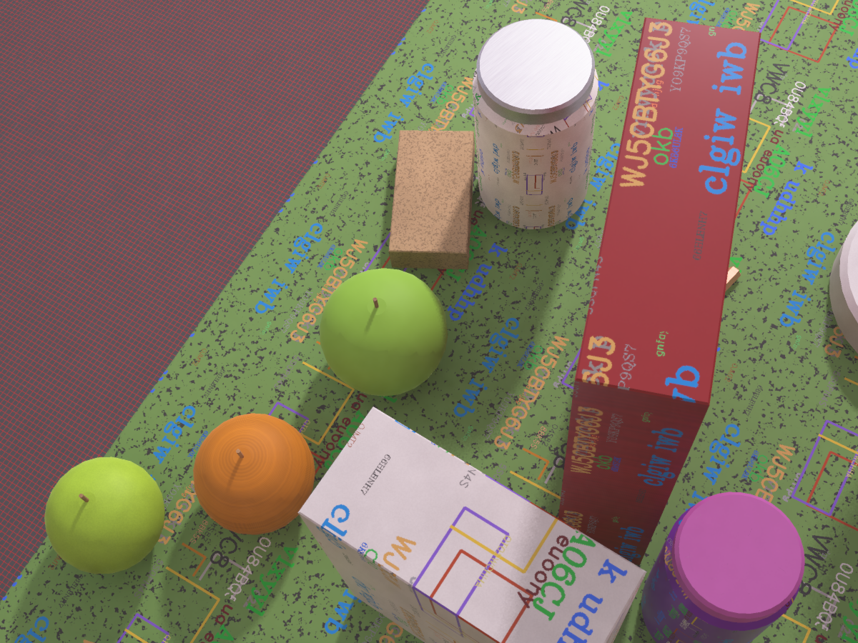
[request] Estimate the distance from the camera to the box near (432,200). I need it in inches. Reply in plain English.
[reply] Roughly 30.8 inches from the viewpoint.
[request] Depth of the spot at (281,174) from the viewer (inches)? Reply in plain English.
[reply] Depth: 75.8 inches.
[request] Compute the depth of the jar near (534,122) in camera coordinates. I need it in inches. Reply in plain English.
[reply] It's roughly 26.6 inches from the lens.
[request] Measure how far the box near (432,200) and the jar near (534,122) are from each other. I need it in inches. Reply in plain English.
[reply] The distance is about 5.0 inches.
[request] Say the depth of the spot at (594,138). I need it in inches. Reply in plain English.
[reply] Approximately 32.5 inches.
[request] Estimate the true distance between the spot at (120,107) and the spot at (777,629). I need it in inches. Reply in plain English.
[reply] It comes to 65.2 inches.
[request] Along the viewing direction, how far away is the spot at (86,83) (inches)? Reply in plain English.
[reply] That's 80.4 inches.
